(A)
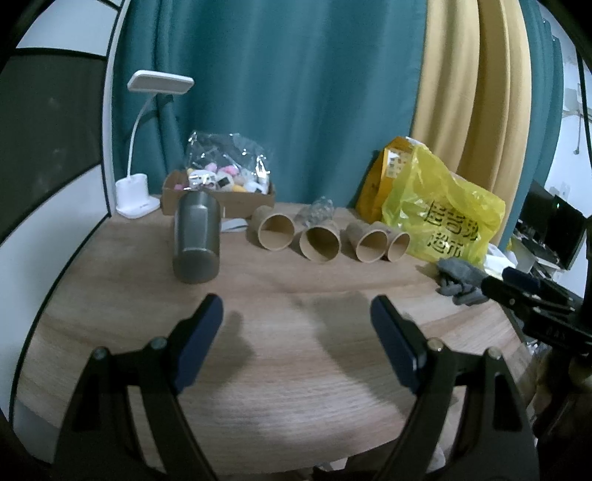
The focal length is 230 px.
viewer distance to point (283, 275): 0.370 meters.
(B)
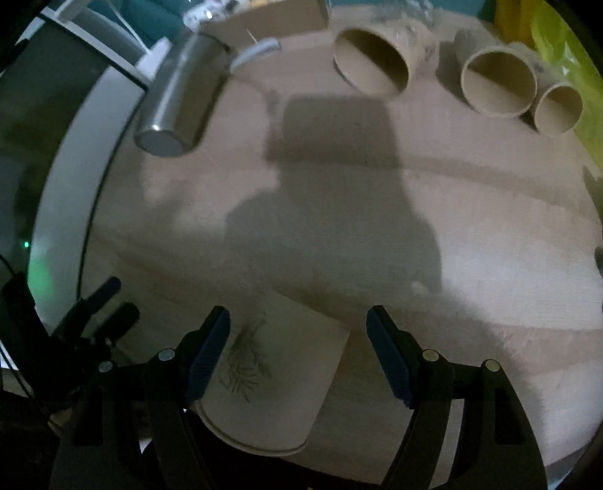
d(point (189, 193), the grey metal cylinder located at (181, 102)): 0.096 meters.
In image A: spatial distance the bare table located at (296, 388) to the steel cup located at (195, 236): 0.231 meters.
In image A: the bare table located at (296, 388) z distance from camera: 0.209 meters.
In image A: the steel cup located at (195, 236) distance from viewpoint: 0.294 meters.
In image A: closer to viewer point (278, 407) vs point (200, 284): Point (278, 407).
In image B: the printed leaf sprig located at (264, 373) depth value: 0.102 meters.
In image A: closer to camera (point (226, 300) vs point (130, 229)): Point (226, 300).
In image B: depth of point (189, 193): 0.209 meters.
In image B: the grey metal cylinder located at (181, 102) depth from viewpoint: 0.175 meters.
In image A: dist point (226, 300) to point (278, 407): 0.164 meters.
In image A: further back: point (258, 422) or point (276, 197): Point (276, 197).
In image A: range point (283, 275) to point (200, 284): 0.134 meters.
